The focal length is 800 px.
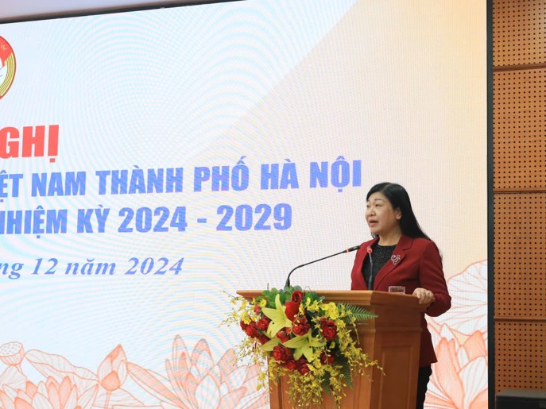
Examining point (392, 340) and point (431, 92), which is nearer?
point (392, 340)

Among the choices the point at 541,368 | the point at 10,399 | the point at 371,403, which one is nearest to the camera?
the point at 371,403

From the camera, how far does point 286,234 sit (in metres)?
4.83

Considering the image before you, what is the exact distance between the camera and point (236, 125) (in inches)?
197

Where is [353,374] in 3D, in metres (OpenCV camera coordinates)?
(0.27, 0.56, 2.65)

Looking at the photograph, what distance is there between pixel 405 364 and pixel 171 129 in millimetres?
2701

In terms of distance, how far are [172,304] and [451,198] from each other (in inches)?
71.6

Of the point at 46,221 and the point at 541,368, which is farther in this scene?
the point at 46,221

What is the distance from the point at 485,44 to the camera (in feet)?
15.1

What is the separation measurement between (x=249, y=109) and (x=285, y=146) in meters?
0.34

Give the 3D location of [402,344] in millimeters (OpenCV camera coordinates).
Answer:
(474, 512, 2919)

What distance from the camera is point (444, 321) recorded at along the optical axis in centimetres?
448

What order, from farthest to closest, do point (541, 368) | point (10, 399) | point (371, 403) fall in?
1. point (10, 399)
2. point (541, 368)
3. point (371, 403)

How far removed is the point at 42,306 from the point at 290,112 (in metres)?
2.04

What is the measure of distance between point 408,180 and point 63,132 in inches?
90.7

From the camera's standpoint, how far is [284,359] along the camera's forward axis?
265 cm

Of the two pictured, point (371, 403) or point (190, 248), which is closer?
point (371, 403)

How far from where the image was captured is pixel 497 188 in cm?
452

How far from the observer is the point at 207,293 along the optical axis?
4912 mm

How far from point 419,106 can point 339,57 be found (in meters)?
0.58

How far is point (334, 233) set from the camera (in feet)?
15.6

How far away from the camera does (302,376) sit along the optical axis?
262 centimetres

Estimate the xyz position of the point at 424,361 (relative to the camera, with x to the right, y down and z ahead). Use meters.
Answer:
(0.62, 0.64, 3.23)
